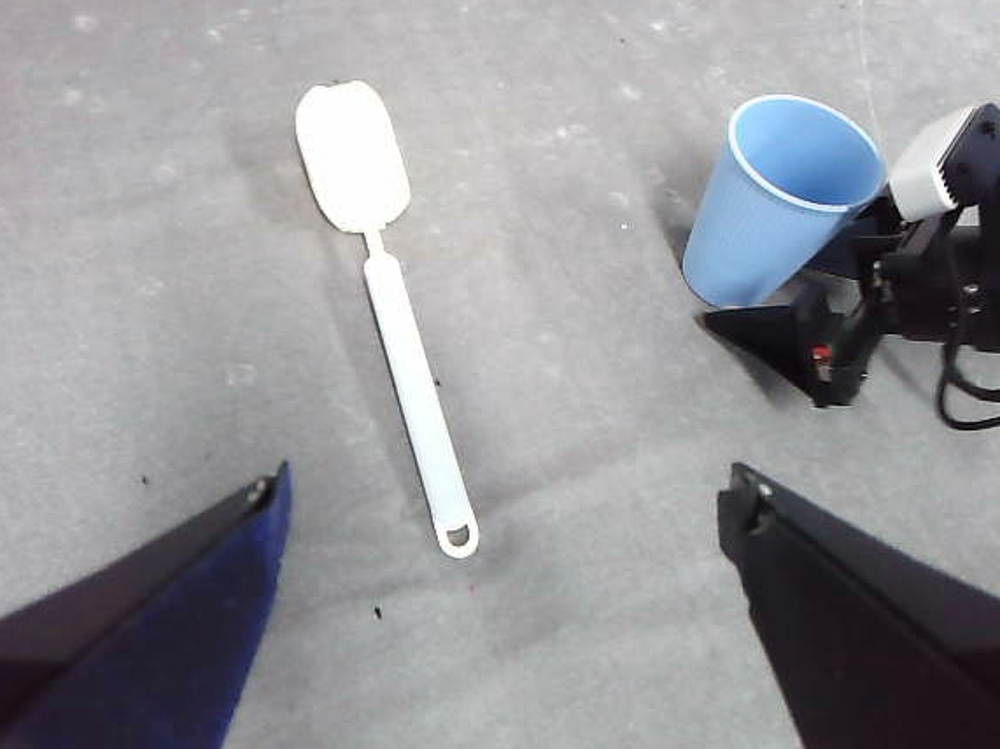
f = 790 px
- To center the gripper on the brush, go left or right?
(A) right
(B) left
- B
- gap between jaw tips and the cup?
(A) 5.9 in
(B) 12.1 in
- B
- Distance from the jaw tips to the brush along the approach axis?
(A) 11.1 in
(B) 7.0 in
- A
